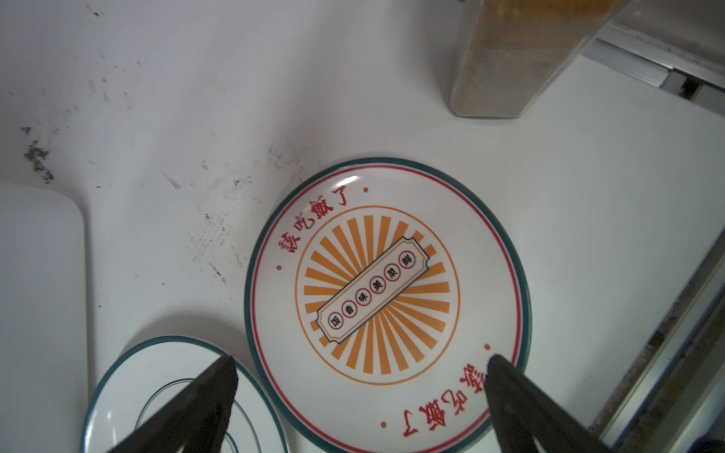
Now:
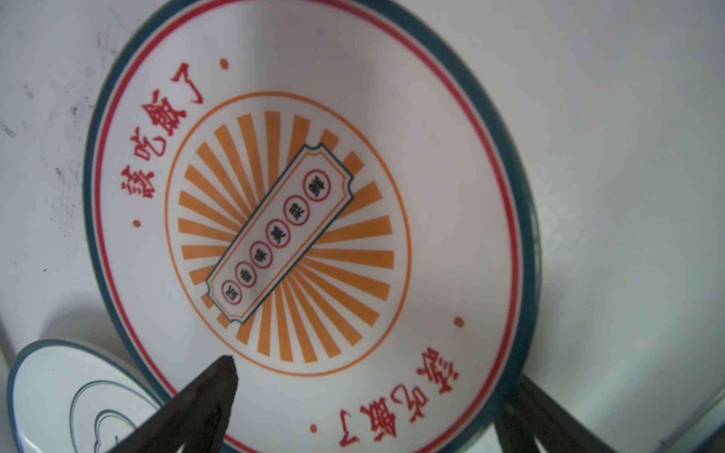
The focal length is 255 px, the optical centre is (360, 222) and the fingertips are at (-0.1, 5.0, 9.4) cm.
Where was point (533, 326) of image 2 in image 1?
[529, 348]
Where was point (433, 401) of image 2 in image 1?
[470, 399]
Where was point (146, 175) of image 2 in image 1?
[295, 239]
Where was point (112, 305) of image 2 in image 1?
[249, 319]
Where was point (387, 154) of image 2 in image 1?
[450, 248]
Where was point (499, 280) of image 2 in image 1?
[510, 322]
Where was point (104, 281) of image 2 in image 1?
[249, 302]
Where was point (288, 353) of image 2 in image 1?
[369, 367]
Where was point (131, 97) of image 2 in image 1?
[306, 197]
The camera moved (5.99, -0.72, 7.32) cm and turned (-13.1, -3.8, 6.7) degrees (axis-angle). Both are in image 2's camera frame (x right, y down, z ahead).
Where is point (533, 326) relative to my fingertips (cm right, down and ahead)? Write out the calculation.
Match in image 1: (529, 348)
Lens distortion: small, but non-square pixels can throw off triangulation
Depth ≈ 7.6 cm
Right of the camera ≈ 5.2 cm
Down from the camera ≈ 2.9 cm
From the fingertips = (right, down, depth) - fingertips = (5.2, 2.9, 7.6) - (-0.1, 5.0, 9.4) = (5.3, -2.1, -1.8) cm
Between the fingers? no
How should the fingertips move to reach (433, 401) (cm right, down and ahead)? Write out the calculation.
Match in image 1: (470, 399)
Lens distortion: small
With the camera's turn undone = (470, 399) rotated by (13.1, 3.8, -6.7) degrees = (492, 314)
Shift in y = 314 - 401 = -87 px
Pixels from centre = 314 - 222 = 92 px
Depth = (focal length · move down - pixels from centre · move ahead) / shift = (255 · (-0.72) - 92 · 7.32) / (-87) = (-183.6 - 673.44) / (-87) = -857.04 / (-87) = 9.9 cm
Right of the camera ≈ 2.8 cm
Down from the camera ≈ 6.5 cm
From the fingertips = (right, down, depth) - fingertips = (2.8, 6.5, 9.9) - (-0.1, 5.0, 9.4) = (2.9, 1.5, 0.5) cm
Between the fingers? maybe
